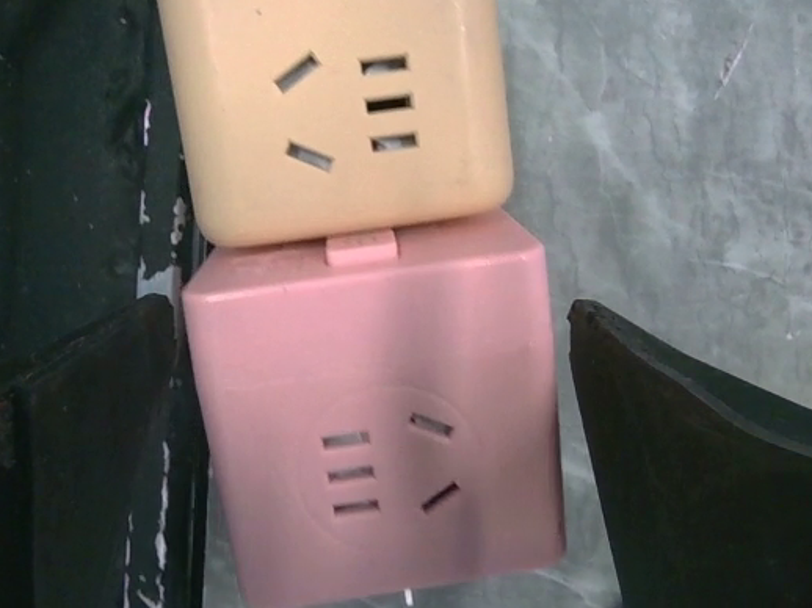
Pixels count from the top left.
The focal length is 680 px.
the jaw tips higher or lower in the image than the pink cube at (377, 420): higher
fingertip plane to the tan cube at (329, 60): 1.0 centimeters
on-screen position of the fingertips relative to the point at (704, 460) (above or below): above
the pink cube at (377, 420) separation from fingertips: 4.1 centimeters
